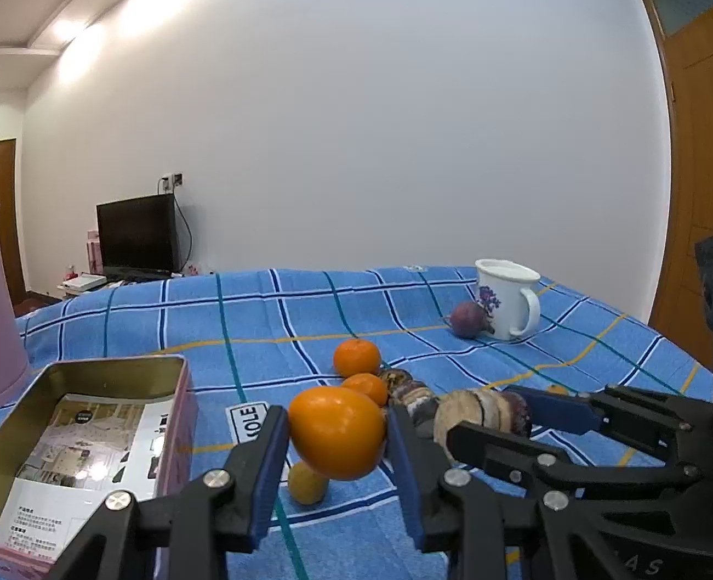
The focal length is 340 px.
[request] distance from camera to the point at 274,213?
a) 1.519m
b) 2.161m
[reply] a) 1.519m
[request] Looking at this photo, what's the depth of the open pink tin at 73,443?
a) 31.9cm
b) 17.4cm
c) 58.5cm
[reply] b) 17.4cm
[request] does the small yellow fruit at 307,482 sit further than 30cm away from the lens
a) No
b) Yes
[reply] a) No
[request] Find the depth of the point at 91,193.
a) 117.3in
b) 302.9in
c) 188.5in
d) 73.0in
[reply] d) 73.0in
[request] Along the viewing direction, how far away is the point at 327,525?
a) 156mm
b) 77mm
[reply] a) 156mm
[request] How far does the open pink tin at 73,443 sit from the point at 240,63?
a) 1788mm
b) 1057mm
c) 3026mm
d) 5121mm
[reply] a) 1788mm
